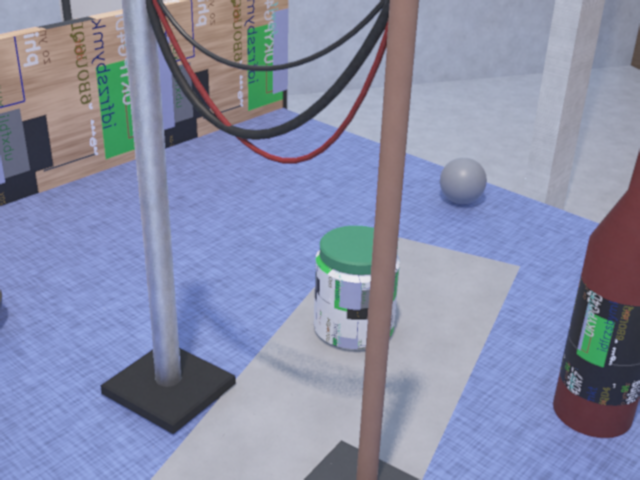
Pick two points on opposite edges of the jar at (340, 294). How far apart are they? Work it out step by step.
Physical size: about 12.9 cm
Opposite edges: (337, 346), (346, 226)
Size in pixels = sqrt((346 - 337)^2 + (346 - 226)^2) = 120 px
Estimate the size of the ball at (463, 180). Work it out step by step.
Physical size: about 6.4 cm
Opposite edges: (463, 157), (463, 203)
Size in pixels = 203 - 157 = 46 px
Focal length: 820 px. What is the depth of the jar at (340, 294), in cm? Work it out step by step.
Distance from the camera = focal length * physical size / size in pixels = 820 * 12.9 / 120 = 88.2 cm
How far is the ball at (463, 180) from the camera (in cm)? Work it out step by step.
Distance from the camera = focal length * physical size / size in pixels = 820 * 6.4 / 46 = 114.1 cm
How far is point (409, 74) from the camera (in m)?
0.509
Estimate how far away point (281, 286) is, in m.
0.979
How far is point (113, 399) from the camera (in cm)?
79.0
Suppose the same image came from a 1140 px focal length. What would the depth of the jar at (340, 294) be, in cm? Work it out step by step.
Distance from the camera = focal length * physical size / size in pixels = 1140 * 12.9 / 120 = 122.5 cm
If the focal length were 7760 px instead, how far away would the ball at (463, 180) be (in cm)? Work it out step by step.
Distance from the camera = focal length * physical size / size in pixels = 7760 * 6.4 / 46 = 1079.7 cm
